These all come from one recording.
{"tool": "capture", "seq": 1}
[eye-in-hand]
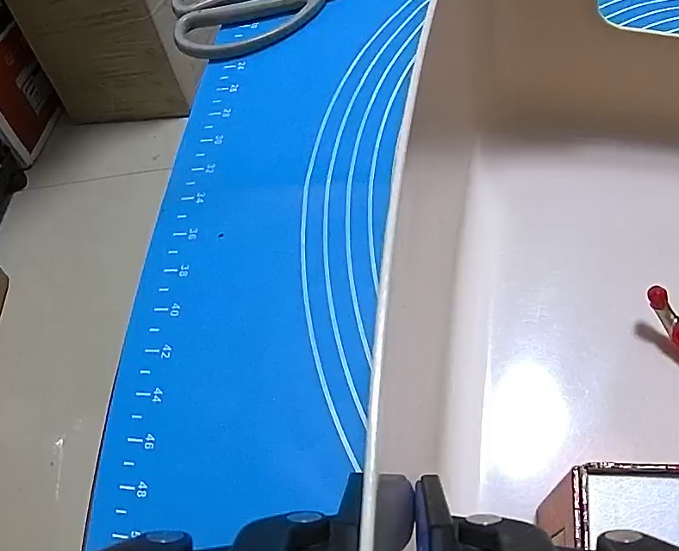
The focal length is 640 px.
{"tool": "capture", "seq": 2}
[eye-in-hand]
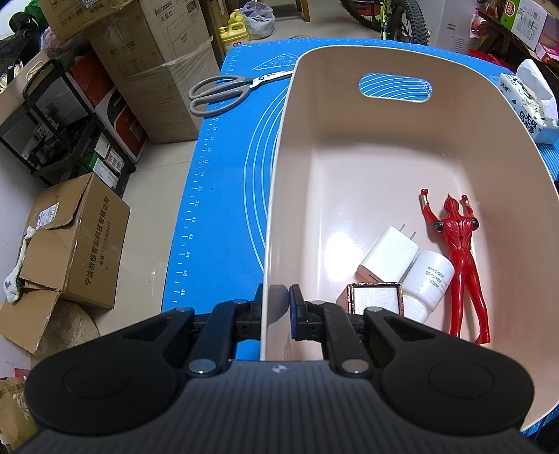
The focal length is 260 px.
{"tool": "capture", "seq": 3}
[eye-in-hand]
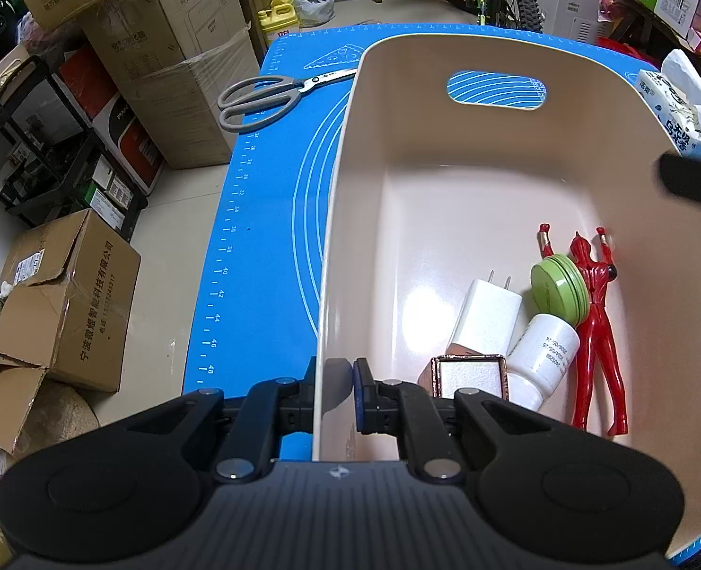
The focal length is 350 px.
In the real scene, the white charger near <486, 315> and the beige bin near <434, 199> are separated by four inches, point to point.
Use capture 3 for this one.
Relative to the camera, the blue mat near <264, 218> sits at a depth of eleven inches.
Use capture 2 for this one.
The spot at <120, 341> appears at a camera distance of two inches.
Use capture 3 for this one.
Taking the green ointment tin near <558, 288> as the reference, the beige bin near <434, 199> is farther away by four inches.
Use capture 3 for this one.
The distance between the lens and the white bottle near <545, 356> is seven inches.
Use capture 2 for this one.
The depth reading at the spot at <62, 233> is twenty-two inches.
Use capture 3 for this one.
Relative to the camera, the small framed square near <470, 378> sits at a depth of six inches.
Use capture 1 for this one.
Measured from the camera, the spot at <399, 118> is twelve inches away.
